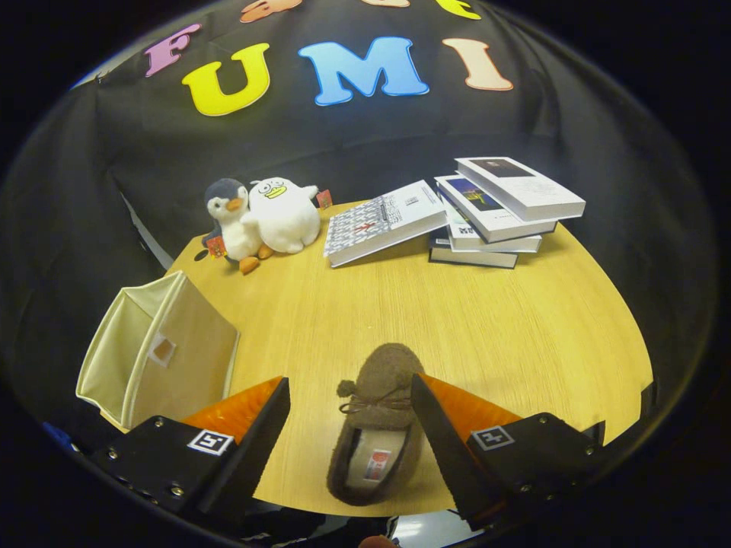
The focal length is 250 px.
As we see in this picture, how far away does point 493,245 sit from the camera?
384 millimetres

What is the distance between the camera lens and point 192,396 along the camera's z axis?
242 millimetres

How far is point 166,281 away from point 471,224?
1.680ft

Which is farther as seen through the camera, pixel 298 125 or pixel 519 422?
pixel 298 125

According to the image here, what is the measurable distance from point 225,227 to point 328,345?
0.380 meters

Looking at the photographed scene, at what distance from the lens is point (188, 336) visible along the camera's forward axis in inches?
10.94

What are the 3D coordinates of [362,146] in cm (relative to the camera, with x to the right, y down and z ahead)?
(-0.2, -45.9, 69.0)

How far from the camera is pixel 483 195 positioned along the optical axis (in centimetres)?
42.6

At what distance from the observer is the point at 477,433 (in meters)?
0.069

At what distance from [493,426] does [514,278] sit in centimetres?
38.0

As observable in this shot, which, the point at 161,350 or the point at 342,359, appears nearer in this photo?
the point at 161,350

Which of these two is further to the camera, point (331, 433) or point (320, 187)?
point (320, 187)

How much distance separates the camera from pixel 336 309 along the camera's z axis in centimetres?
41.8

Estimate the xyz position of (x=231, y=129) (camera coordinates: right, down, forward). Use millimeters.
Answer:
(-429, -556, 602)

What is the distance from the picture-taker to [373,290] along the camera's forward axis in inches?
17.02

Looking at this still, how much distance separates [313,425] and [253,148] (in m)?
0.865

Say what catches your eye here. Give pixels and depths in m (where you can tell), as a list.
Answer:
- brown fleece slipper (376, 426)
- cream fabric storage box (160, 350): 0.215 m
- wooden table (464, 326): 0.346 m

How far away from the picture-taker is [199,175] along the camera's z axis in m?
0.691
